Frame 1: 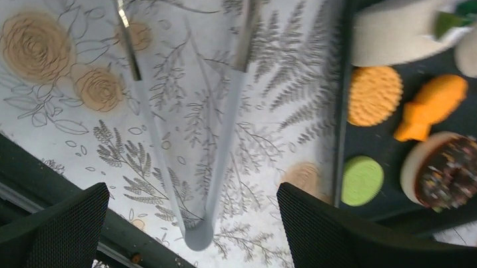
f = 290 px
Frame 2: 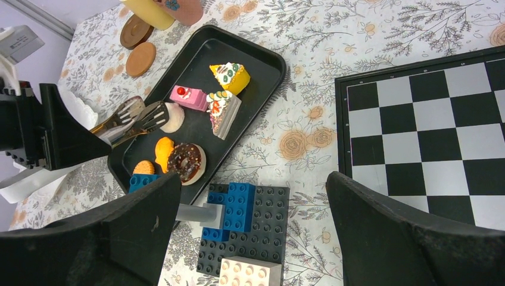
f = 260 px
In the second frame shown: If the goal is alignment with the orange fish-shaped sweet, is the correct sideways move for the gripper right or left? Left
